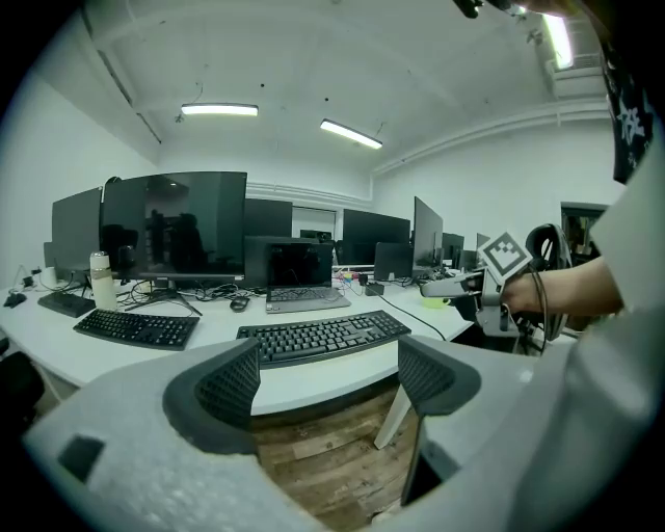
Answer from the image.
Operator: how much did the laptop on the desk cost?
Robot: can't tell from the photo
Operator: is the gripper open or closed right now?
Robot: the gripper is open, with a wide gap between its fingers.
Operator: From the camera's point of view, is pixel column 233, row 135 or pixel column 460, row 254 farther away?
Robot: Pixel column 233, row 135.
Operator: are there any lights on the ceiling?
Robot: yes, there are
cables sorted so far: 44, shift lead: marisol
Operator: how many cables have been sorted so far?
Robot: 44 cables
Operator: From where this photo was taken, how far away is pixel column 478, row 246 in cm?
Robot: 148 centimetres.
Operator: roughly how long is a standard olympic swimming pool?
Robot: an olympic swimming pool is 50 meters long.
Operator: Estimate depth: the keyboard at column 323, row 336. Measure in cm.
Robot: 36 centimetres.
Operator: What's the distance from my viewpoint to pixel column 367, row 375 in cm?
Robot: 26 centimetres.
